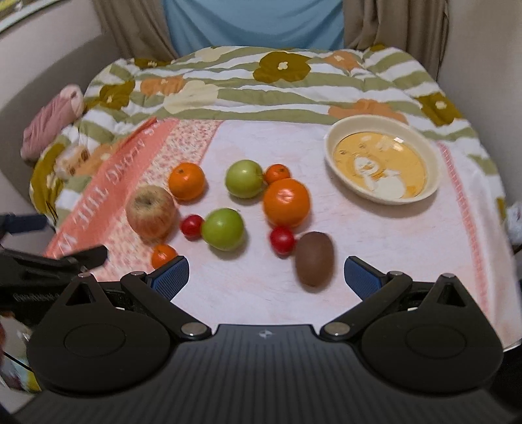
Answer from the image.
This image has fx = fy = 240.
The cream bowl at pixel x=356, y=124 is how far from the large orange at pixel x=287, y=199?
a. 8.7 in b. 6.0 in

a

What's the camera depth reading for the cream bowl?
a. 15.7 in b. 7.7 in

a

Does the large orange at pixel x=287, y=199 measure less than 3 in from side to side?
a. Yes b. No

a

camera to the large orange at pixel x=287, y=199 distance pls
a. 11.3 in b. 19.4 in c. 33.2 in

a

